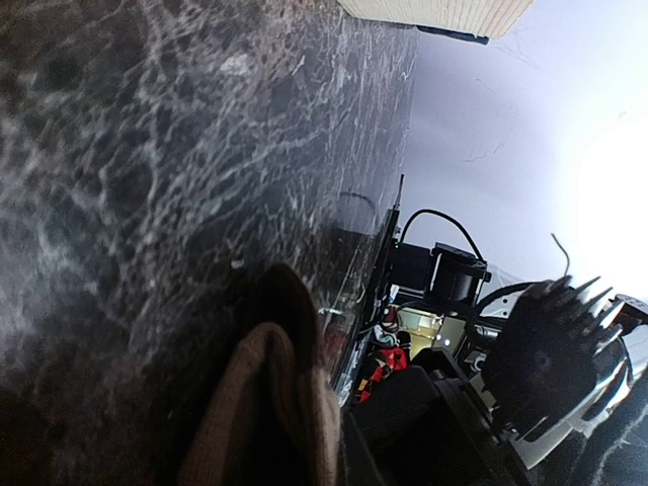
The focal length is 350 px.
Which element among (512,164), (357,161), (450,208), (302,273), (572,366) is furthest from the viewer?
(450,208)

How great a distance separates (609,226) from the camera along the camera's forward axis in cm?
54.1

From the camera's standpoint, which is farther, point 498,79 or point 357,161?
point 498,79

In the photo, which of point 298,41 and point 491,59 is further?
point 491,59

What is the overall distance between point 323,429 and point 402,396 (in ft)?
0.236

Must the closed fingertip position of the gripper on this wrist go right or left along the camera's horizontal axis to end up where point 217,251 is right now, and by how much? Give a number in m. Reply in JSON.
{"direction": "left", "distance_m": 0.021}

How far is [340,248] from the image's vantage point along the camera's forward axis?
0.187 m

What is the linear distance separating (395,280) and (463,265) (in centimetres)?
9.7

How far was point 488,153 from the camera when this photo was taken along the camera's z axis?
0.562 metres

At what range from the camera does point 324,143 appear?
0.375 feet

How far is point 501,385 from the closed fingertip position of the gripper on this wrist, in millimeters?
63

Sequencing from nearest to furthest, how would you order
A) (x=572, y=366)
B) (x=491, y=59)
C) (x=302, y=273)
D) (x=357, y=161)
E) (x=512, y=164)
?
(x=572, y=366) < (x=302, y=273) < (x=357, y=161) < (x=491, y=59) < (x=512, y=164)

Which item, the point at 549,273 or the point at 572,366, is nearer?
the point at 572,366

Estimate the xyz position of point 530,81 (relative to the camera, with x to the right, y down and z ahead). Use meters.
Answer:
(0.363, -0.276, 0.467)

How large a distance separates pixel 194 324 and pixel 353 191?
140mm

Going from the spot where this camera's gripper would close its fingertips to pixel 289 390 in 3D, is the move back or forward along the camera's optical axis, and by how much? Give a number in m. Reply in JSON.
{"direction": "back", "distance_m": 0.025}

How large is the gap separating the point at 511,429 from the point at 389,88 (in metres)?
0.228

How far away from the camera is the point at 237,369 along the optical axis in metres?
0.063

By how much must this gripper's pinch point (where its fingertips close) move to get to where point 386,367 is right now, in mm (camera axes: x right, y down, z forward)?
(143, 200, 586)

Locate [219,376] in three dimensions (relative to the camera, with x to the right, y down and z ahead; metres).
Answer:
(-0.022, 0.031, 0.075)

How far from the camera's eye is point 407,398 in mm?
121

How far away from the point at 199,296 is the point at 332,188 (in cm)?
8.8

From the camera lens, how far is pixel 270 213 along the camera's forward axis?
0.085 m

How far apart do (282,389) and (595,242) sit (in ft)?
2.580

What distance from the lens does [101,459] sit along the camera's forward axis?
3.9 cm

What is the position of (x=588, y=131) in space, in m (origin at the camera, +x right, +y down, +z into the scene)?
(0.491, -0.203, 0.468)

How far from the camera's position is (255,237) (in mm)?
80
